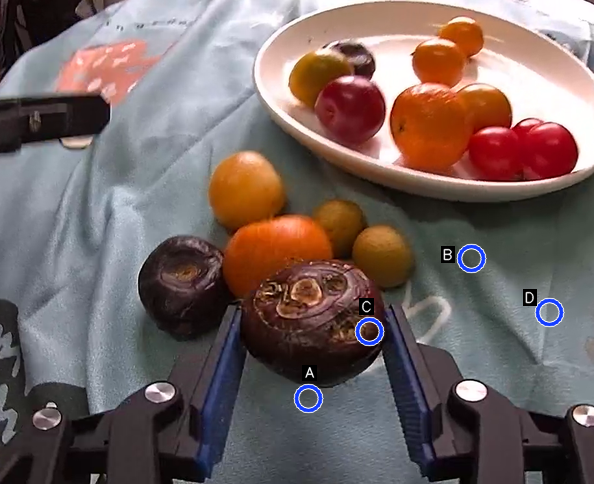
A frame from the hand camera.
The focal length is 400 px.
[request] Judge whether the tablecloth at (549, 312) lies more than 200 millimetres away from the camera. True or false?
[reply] False
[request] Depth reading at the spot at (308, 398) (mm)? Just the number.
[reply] 147
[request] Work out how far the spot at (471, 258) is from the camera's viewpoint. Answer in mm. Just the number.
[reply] 168
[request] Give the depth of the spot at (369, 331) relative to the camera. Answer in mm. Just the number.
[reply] 109
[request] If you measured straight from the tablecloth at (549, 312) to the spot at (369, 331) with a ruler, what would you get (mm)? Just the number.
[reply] 97
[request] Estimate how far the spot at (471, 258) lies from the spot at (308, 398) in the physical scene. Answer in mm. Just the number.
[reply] 94
